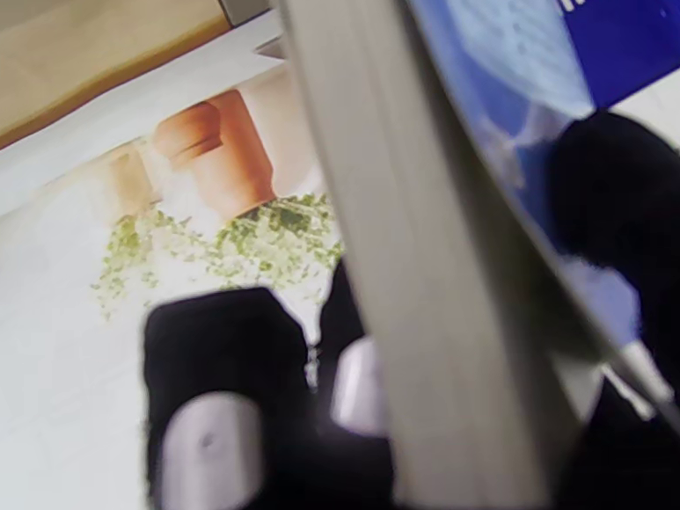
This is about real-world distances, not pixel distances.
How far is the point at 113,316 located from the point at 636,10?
1.586ft

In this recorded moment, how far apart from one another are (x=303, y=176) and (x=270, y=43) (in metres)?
0.125

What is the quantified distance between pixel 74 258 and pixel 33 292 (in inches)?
1.89

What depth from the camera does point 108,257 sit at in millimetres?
483

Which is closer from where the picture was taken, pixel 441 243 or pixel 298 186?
pixel 441 243

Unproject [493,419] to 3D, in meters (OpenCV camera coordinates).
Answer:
(0.021, 0.022, 0.063)

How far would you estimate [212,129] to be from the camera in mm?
474

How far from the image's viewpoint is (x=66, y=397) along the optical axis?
0.468 metres

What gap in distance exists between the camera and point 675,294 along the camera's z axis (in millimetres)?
62

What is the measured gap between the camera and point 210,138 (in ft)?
1.556

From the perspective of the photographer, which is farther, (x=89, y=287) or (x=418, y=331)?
(x=89, y=287)

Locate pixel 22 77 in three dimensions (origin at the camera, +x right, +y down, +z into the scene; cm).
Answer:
(-28.2, -15.9, 47.0)

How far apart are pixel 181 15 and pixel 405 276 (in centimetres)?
47.0

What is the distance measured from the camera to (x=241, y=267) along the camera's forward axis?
46.5cm

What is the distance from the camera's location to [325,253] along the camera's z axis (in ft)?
1.490

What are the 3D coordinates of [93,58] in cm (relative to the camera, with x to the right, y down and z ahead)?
(-22.0, -17.9, 46.8)

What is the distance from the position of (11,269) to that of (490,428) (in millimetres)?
539

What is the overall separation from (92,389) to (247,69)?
0.326m

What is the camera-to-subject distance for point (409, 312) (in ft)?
0.229

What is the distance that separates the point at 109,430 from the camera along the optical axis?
457 mm
